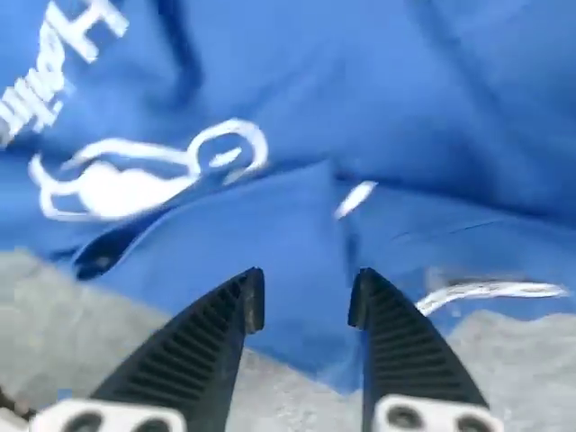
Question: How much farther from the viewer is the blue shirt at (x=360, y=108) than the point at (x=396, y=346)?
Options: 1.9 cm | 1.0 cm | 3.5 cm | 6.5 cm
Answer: 6.5 cm

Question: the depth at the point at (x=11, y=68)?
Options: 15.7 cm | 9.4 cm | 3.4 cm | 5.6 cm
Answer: 15.7 cm

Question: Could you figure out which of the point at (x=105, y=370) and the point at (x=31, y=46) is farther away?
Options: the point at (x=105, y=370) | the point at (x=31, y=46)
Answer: the point at (x=105, y=370)

